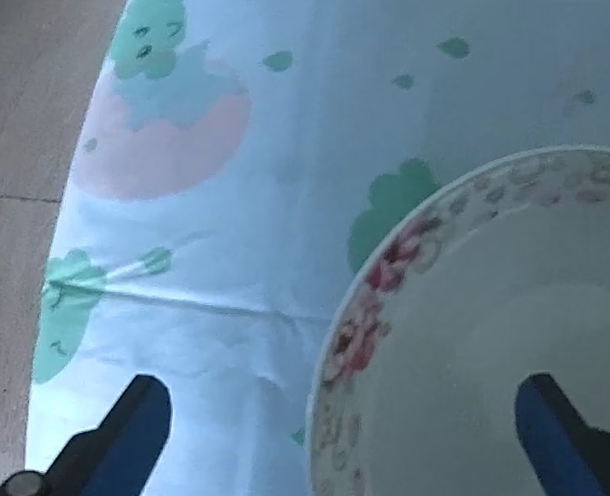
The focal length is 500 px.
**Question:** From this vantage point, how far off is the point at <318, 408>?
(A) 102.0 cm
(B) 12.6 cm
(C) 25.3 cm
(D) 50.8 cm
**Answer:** B

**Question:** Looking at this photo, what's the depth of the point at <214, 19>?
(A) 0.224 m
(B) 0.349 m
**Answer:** A

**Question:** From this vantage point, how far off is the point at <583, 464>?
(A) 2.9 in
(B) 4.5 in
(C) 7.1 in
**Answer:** A

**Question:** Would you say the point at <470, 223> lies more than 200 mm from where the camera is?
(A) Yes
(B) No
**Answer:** B

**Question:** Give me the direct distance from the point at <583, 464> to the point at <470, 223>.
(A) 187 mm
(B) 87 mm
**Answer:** B

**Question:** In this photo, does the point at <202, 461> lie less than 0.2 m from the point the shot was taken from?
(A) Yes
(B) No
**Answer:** A

